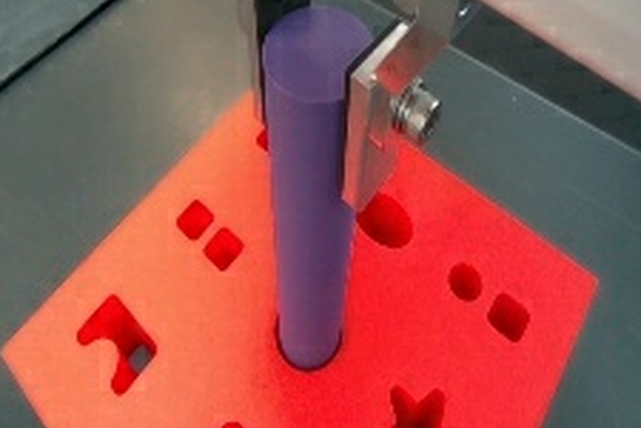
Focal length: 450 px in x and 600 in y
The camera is 10.4 inches above the table.
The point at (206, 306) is 1.9 inches above the table.
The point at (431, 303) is 1.9 inches above the table.
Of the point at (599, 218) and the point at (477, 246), the point at (477, 246) is higher.
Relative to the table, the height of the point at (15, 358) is 1.9 inches.
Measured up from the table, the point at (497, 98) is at 0.0 inches.
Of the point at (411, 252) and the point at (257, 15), the point at (411, 252) is lower.
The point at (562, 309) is 1.9 inches above the table.
